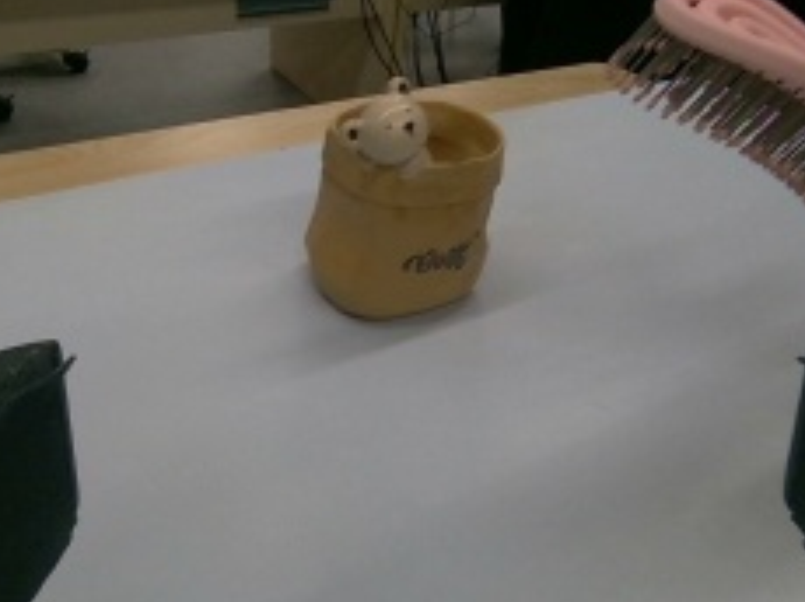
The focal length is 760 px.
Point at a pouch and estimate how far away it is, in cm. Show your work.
Position in the image: (404, 218)
Edges: (379, 319), (424, 103)
Span in pixels = √((424 - 379)² + (319 - 103)²) = 221 px
Actual span ≈ 9.6 cm
Depth = focal length × actual span / span in pixels = 760 × 9.6 / 221 = 33.0 cm
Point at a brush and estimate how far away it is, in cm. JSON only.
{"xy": [796, 120], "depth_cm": 20.5}
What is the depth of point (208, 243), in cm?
38.7
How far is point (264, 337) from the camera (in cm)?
33.4
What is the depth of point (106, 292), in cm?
35.0
